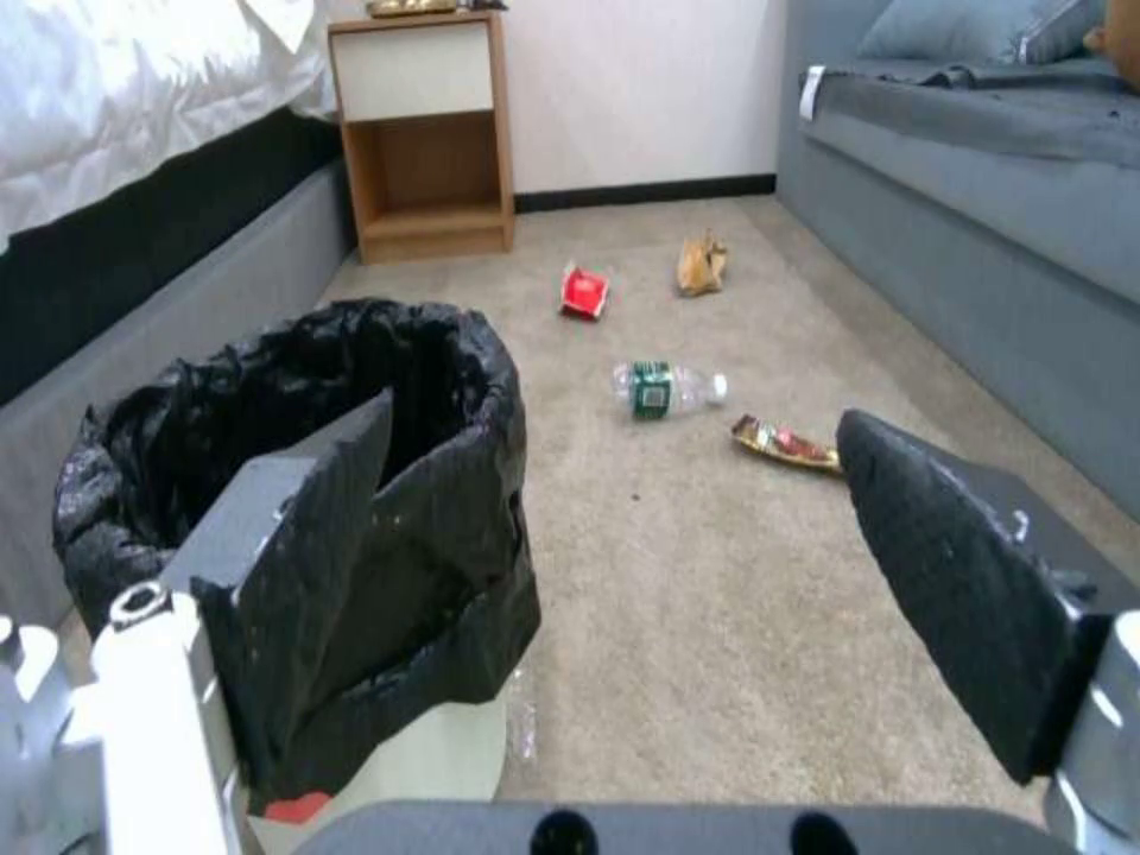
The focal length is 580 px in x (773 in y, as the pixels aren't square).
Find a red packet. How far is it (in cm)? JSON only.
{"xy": [583, 289], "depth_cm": 120.5}
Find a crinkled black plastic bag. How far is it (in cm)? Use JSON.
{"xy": [434, 625], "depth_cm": 34.3}
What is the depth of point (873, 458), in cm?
12.2
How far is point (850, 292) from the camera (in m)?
1.200
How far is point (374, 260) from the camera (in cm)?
153.5
